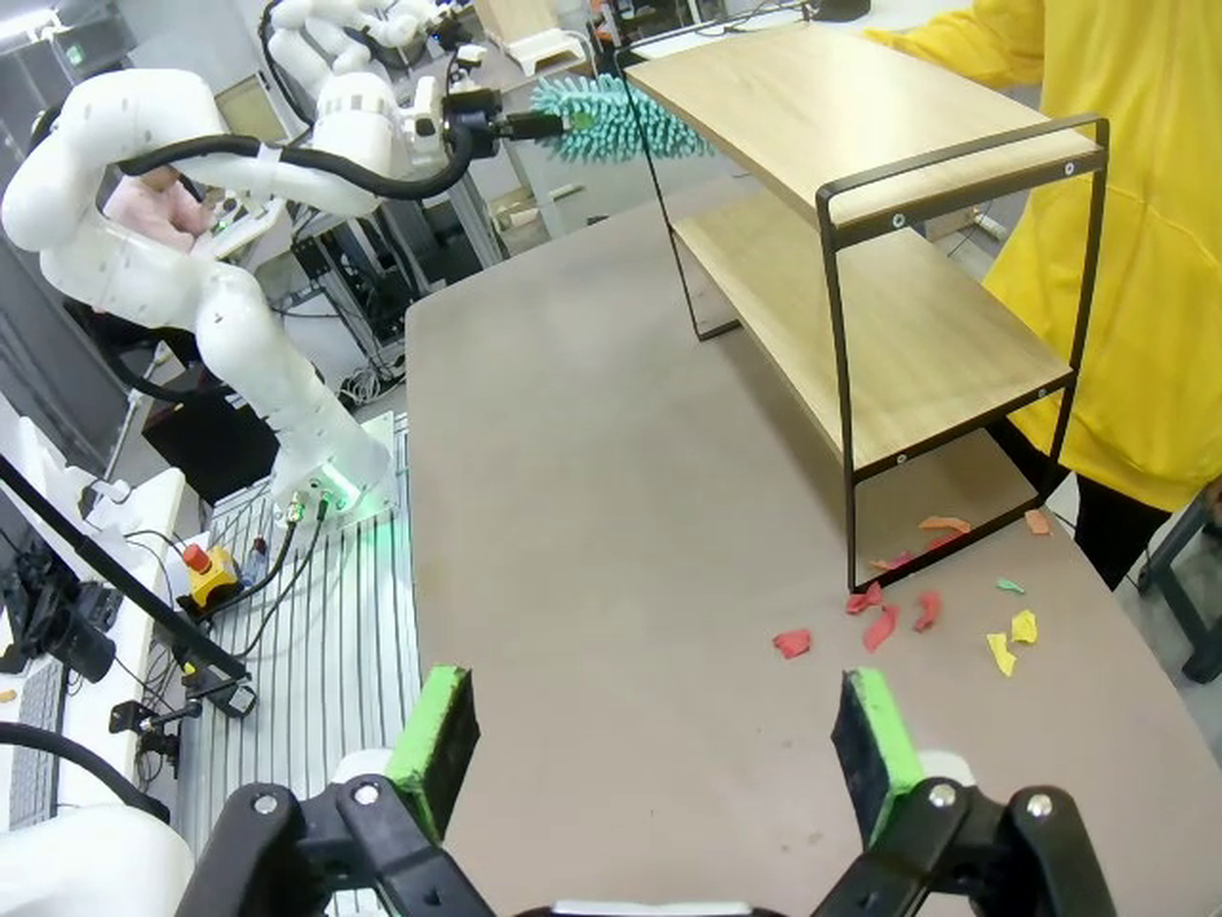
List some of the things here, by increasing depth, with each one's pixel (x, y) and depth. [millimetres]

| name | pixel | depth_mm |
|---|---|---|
| wooden two-tier shelf | [850, 144] | 359 |
| yellow paper scrap | [1005, 660] | 465 |
| yellow paper scrap | [1024, 623] | 476 |
| red paper scrap | [932, 604] | 518 |
| red paper scrap | [884, 625] | 523 |
| red paper scrap | [856, 604] | 540 |
| red paper scrap | [793, 644] | 540 |
| red emergency stop button | [195, 558] | 956 |

